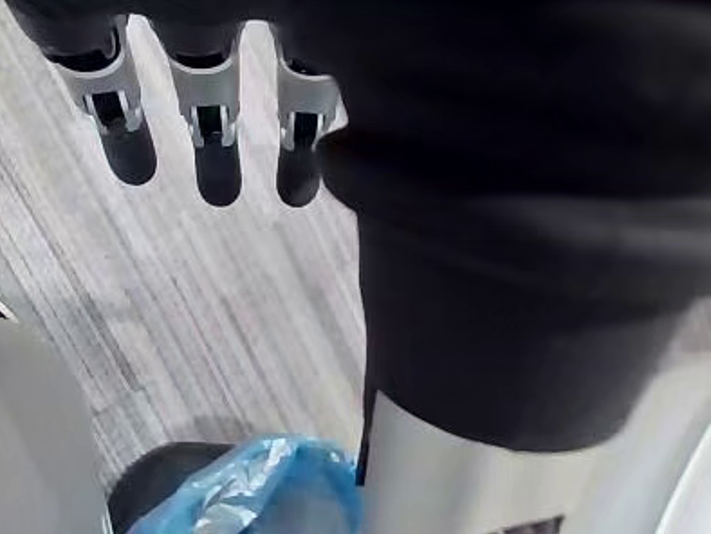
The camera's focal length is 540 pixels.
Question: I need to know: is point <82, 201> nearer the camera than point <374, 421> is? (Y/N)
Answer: N

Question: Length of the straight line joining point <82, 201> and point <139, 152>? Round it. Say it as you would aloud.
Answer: Forty-two centimetres

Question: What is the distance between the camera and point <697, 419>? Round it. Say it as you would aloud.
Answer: Sixty-nine centimetres

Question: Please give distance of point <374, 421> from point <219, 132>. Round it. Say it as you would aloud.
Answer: Eleven centimetres

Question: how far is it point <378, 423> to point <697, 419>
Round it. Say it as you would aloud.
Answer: Seventy-six centimetres

